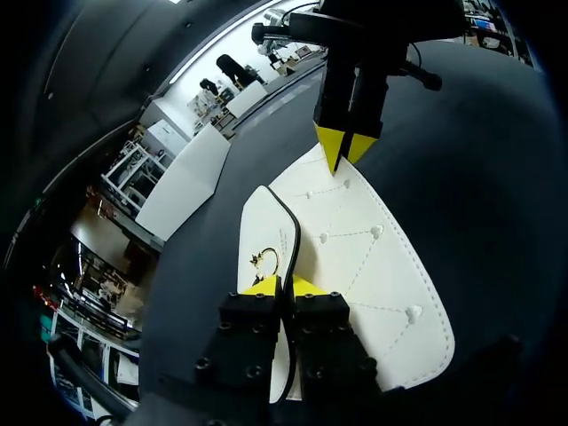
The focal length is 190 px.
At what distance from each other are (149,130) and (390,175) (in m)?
5.360

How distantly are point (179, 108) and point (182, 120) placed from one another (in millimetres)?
418

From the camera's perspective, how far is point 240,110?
4.462 ft

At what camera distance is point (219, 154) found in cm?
65.2

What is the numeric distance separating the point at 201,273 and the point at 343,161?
297 millimetres

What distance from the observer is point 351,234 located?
11.2 cm

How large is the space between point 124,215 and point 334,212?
365.1 centimetres

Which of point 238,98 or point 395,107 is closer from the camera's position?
point 395,107

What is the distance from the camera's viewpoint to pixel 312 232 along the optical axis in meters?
0.141

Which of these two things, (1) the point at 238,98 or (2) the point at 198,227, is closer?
(2) the point at 198,227

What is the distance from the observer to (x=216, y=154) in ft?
2.073

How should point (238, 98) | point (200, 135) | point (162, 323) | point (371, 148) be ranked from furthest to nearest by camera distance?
point (238, 98) > point (200, 135) > point (162, 323) > point (371, 148)

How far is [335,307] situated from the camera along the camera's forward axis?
0.237ft

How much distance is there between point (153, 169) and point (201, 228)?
14.367ft

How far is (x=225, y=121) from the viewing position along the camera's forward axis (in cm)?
491.9

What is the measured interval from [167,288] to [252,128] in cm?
67.4

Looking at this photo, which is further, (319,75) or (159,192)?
(319,75)

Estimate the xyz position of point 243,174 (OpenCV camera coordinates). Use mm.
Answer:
(-98, -91, 448)

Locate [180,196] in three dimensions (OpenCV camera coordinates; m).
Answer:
(-0.296, -0.043, 0.483)

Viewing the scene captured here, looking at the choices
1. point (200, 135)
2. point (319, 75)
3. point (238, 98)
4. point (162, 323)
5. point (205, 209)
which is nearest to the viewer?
point (162, 323)

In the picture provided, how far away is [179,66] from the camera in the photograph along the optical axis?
3.406 meters

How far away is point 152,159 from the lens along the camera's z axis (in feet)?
11.336

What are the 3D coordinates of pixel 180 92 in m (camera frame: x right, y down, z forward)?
(-3.100, -3.579, 4.190)
